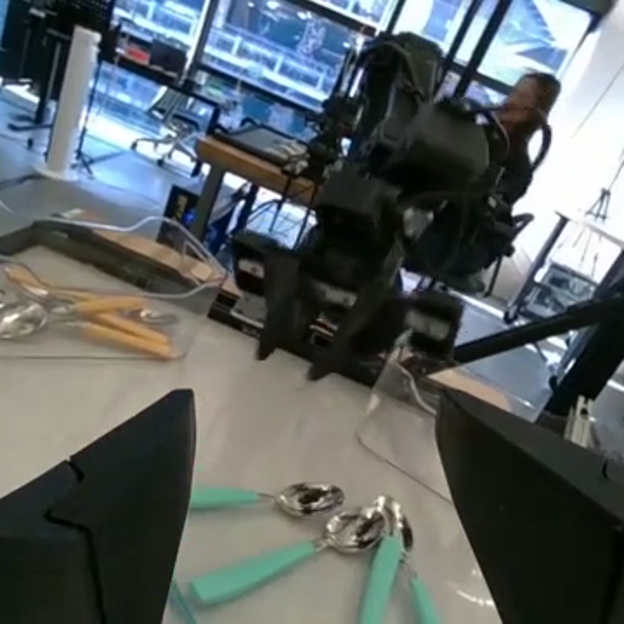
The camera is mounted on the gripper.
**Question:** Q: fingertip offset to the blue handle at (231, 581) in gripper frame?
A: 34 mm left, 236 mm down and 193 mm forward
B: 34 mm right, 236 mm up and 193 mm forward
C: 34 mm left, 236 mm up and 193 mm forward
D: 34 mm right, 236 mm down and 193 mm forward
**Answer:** A

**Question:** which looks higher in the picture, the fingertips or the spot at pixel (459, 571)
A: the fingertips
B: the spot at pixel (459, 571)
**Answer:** A

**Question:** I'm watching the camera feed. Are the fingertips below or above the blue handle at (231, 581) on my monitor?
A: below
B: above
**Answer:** B

